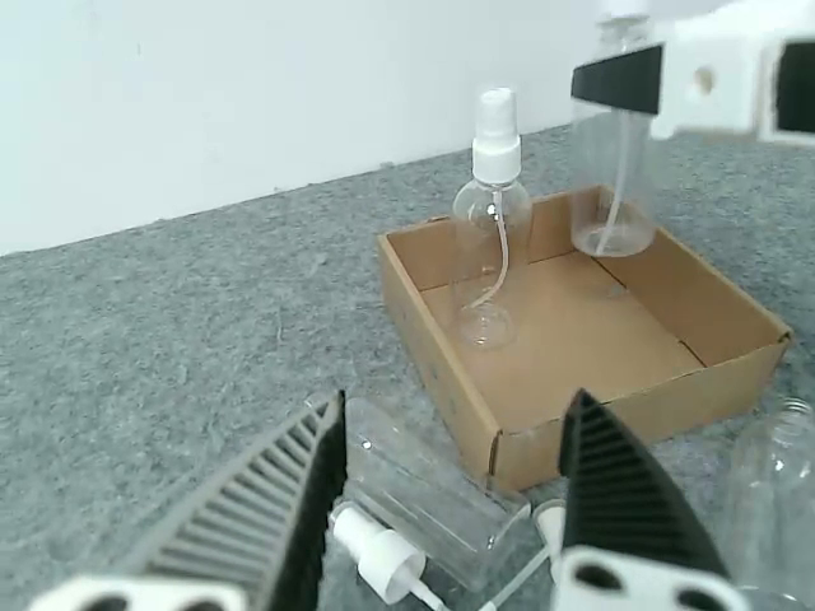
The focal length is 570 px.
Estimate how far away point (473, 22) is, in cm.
44.2
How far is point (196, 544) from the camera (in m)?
0.08
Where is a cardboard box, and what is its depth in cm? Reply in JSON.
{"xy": [439, 350], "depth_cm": 24.4}
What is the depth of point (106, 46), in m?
0.37
